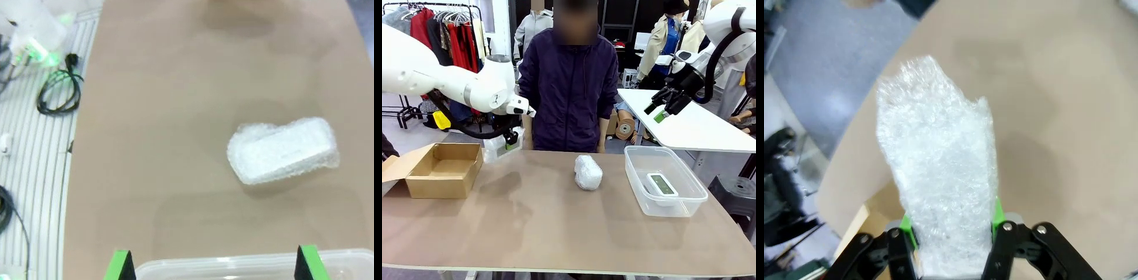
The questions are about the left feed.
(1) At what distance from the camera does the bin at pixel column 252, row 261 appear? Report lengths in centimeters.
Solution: about 33.3 cm
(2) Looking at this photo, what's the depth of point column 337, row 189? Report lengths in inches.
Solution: about 17.3 in
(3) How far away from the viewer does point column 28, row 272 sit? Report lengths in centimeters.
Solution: about 62.6 cm
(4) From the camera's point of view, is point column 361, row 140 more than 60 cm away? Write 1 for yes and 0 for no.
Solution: 0
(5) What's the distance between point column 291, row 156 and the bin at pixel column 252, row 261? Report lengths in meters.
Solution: about 0.153 m
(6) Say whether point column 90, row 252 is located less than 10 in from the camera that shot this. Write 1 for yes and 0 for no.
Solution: 0
